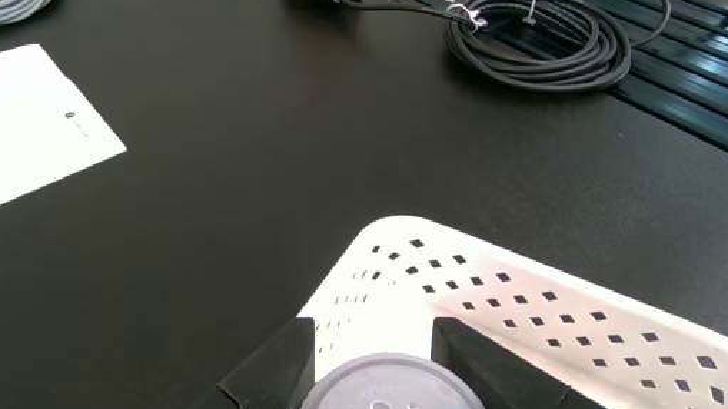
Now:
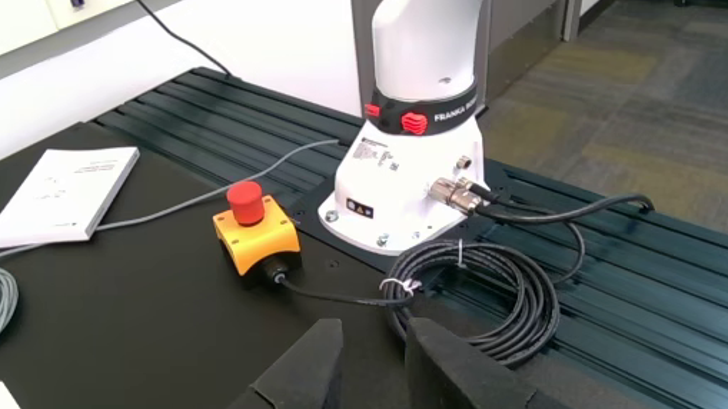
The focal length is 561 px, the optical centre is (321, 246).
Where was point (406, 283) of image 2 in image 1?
[473, 14]
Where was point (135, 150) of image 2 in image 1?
out of view
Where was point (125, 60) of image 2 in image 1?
out of view
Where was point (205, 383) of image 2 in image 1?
[247, 70]
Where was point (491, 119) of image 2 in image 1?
hidden
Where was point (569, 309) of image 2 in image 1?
[642, 73]
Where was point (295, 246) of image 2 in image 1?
out of view
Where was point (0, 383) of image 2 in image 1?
[37, 46]
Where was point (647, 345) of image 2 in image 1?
[716, 108]
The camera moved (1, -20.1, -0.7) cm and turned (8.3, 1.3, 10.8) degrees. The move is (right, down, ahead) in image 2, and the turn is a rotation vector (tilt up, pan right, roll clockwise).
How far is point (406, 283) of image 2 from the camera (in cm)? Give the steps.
In image 1: (473, 14)
Lens distortion: small
Corrected for the turn = (473, 14) rotated by (-8.3, -1.3, -10.8) degrees = (416, 83)
Disparity in y = 83 - 283 = -200 px
Pixels from centre = 83 - 246 = -163 px
Depth = (focal length × move down - pixels from centre × move ahead) / disparity = (561 × (-20.1) - (-163) × (-0.7)) / (-200) = (-11276.1 - 114.1) / (-200) = -11390.2 / (-200) = 57.0 cm
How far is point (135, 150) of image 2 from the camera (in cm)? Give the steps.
In image 1: out of view, so can't triangulate
Depth by eye ≈ 87.1 cm
